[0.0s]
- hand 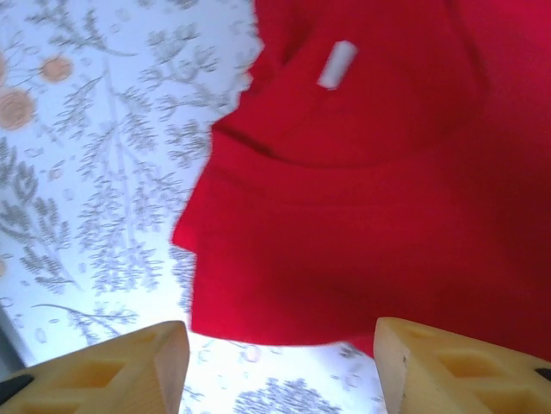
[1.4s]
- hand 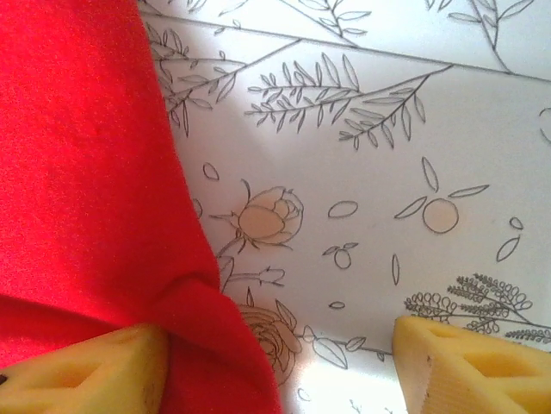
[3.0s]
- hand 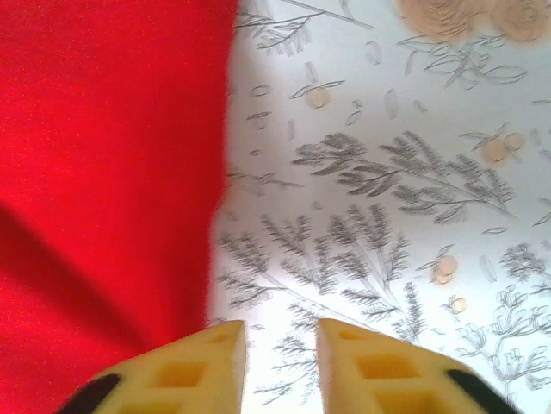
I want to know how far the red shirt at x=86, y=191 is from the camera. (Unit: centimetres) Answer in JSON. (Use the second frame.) {"estimate_cm": 9.5}
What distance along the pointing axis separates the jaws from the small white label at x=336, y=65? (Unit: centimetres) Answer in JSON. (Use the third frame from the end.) {"estimate_cm": 14.2}
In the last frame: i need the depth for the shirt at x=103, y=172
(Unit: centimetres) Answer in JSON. {"estimate_cm": 13.8}
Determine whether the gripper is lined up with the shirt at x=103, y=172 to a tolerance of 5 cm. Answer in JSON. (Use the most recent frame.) {"estimate": false}
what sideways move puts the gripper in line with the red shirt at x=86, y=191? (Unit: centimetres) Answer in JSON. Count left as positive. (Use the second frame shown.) {"left_cm": 5.6}
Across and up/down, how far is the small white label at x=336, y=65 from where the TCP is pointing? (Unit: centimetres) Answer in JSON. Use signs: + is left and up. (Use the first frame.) {"left_cm": -3.4, "up_cm": 6.4}
